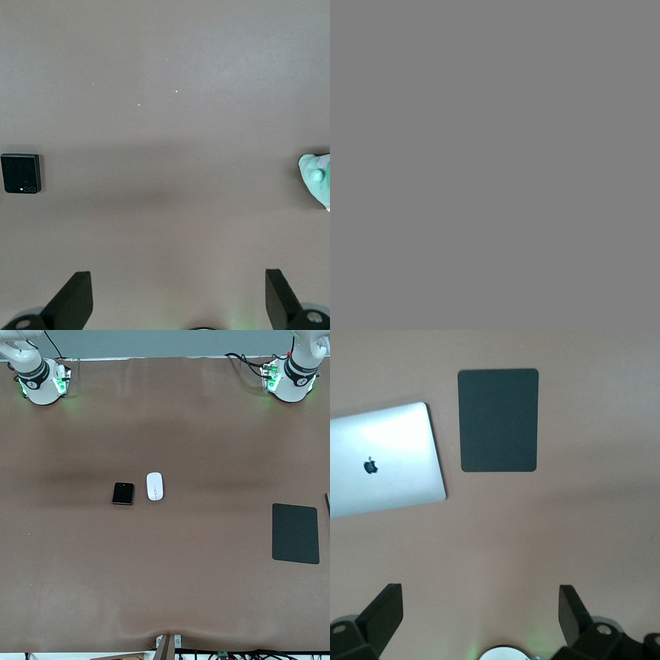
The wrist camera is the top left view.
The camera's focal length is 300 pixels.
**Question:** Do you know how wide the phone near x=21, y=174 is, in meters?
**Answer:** It measures about 0.077 m.

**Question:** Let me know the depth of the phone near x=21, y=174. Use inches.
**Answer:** The camera is 24.0 in from the phone near x=21, y=174.

